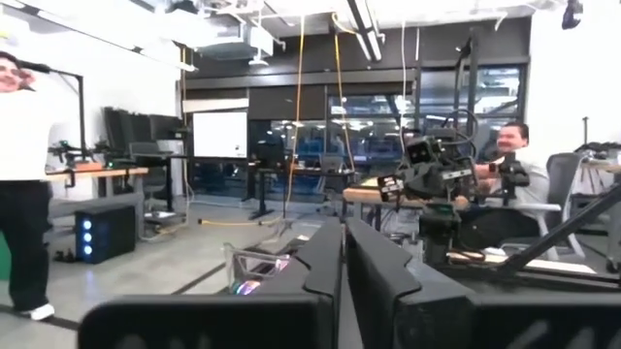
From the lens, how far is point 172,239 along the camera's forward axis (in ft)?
11.591

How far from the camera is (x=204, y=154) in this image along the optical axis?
4823mm

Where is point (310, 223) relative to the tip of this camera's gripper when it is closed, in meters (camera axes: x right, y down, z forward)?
(-0.059, 0.579, 4.002)

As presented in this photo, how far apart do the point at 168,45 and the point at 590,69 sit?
5723mm

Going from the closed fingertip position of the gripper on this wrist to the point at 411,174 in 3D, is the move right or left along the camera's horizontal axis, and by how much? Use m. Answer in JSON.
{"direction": "right", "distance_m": 0.168}

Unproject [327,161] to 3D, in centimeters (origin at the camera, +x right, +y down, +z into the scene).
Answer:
(17.5, -20.7, 402.2)

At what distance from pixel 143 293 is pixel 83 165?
1.632 meters

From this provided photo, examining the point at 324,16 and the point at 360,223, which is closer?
the point at 360,223

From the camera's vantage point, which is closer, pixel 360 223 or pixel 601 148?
pixel 360 223

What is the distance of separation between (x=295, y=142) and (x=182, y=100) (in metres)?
2.058

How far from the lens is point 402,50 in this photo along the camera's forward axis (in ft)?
14.591

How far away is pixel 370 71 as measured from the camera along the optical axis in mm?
4535

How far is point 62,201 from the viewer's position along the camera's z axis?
2.846 meters

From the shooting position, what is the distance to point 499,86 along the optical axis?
165.13 inches

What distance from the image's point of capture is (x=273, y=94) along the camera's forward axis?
4.877 m

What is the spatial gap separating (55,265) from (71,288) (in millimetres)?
644

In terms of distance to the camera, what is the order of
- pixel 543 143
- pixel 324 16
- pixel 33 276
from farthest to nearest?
pixel 324 16, pixel 543 143, pixel 33 276

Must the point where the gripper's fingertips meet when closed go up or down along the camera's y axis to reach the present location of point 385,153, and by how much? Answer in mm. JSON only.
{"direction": "up", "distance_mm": 360}

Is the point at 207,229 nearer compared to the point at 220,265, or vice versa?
the point at 220,265

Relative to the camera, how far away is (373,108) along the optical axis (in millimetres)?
4554

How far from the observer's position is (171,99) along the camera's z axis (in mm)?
4944

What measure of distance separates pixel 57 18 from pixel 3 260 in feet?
9.023

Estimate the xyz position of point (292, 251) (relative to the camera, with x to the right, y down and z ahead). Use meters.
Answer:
(-0.053, 0.186, 0.790)

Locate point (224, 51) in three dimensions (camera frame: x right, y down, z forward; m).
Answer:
(-1.392, -1.967, 4.892)

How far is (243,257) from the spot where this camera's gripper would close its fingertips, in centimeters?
46.5

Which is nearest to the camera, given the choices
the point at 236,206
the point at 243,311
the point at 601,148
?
the point at 243,311

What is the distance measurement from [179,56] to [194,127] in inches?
47.52
